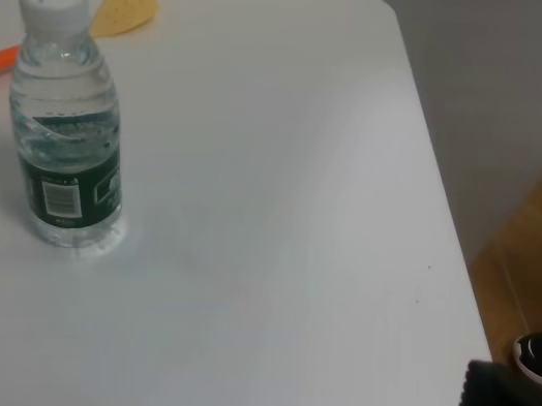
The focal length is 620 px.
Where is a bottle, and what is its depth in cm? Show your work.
Pixel: (68, 155)
Endpoints: (12, 127), (119, 122)
Apparent span = sqrt((119 - 12)^2 + (127 - 122)^2) = 107 px
True span: about 5.8 cm
Depth = focal length * true span / apparent span = 620 * 5.8 / 107 = 33.6 cm
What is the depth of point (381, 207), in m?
0.47
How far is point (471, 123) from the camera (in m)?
1.17
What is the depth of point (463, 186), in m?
1.31
